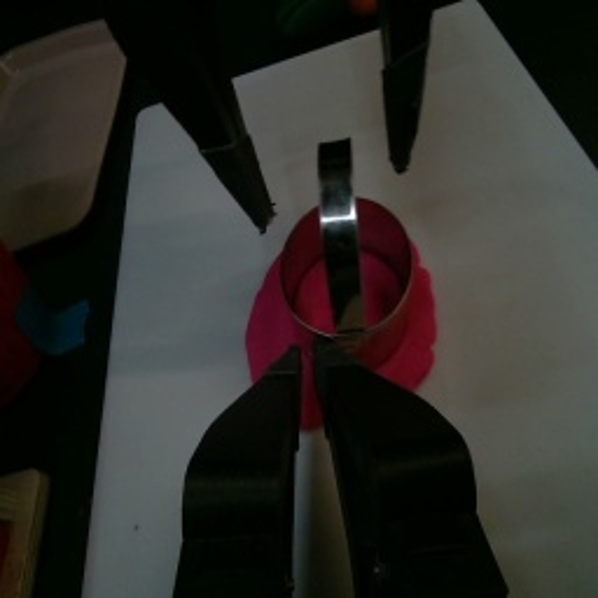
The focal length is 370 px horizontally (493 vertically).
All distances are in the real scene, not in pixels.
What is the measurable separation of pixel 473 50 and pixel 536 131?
6.7 centimetres

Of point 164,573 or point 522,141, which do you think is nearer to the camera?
point 164,573

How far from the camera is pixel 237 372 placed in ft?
0.560

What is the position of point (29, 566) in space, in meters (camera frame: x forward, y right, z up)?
(0.146, -0.109, -0.081)

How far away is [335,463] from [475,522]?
5.4 cm

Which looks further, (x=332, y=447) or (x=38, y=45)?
(x=38, y=45)

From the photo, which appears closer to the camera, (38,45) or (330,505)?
(330,505)

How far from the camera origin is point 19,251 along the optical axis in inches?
8.93

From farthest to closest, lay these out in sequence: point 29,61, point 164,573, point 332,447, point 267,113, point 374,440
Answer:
point 29,61 > point 267,113 > point 164,573 > point 332,447 > point 374,440

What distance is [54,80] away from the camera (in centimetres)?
31.7

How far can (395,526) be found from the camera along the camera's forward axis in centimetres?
7.1

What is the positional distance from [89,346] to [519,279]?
21.5 centimetres

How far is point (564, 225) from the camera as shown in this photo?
6.81 inches

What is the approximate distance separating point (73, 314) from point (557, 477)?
236mm

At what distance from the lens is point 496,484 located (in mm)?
134

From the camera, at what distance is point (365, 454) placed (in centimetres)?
7.9

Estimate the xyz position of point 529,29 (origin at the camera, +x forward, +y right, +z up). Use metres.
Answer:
(0.237, 0.151, 0.134)

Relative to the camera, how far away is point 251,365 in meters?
0.164

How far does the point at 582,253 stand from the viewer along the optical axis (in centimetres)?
16.6

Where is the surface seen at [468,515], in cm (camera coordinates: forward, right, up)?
(7.1, 3.3, -3.2)

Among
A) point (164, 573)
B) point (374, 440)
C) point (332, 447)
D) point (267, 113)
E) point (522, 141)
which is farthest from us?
point (267, 113)

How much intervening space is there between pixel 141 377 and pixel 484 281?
16.8cm

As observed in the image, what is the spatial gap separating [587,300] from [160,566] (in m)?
0.196
